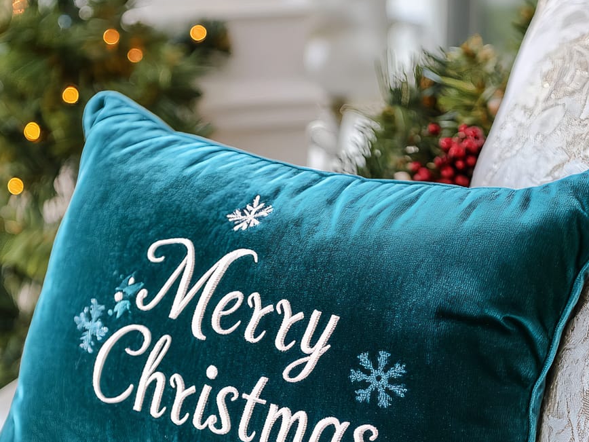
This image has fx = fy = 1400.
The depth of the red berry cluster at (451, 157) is 1409 millimeters.
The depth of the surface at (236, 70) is 1990 millimeters.
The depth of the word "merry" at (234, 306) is 1142 millimeters.
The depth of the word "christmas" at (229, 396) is 1134 millimeters.
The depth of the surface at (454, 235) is 1098 millimeters.
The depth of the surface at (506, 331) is 1084 millimeters.
